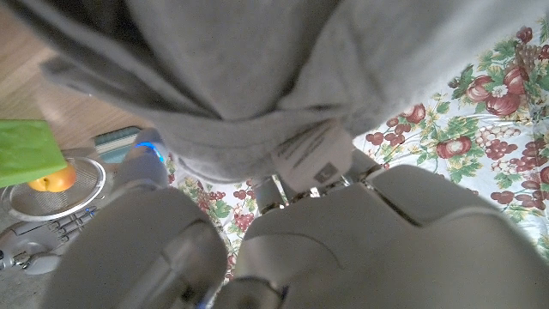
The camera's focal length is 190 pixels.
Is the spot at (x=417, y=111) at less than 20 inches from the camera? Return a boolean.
False
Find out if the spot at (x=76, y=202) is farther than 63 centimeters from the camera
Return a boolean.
False
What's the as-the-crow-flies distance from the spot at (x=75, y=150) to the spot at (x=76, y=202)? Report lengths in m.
Around 0.111 meters.
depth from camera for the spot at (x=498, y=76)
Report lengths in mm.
Close to 641 millimeters.
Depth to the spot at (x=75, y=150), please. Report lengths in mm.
The depth is 336 millimeters.
